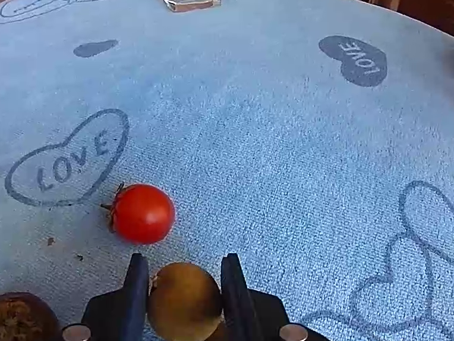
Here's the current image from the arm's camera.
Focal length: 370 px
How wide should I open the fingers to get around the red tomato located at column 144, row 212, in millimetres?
It's about 27 mm across.

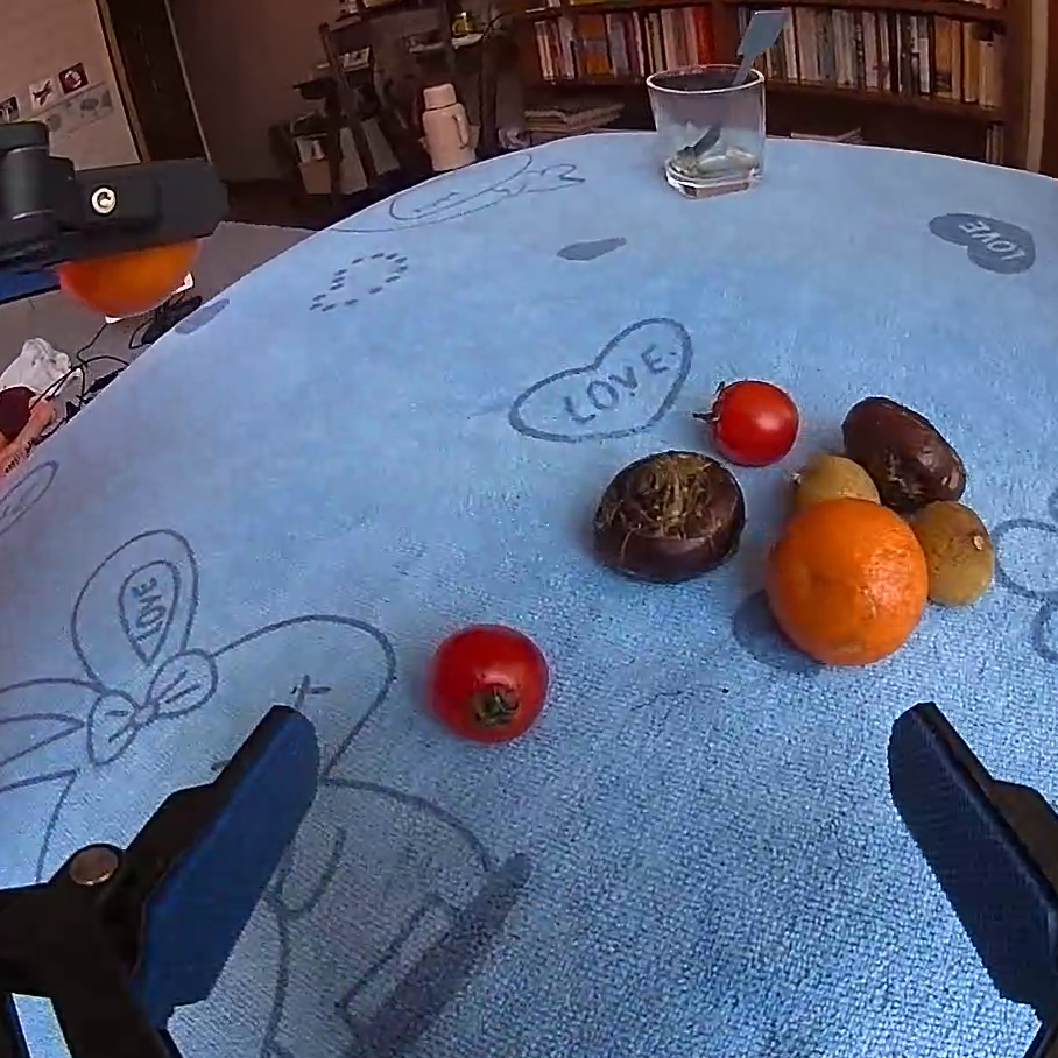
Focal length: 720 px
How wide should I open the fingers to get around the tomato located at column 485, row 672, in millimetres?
It's about 28 mm across.

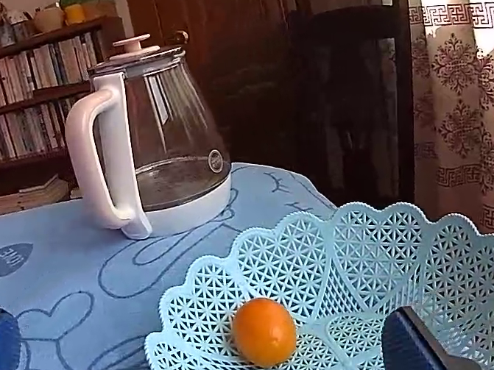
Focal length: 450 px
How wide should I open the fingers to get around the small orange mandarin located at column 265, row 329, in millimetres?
It's about 37 mm across.

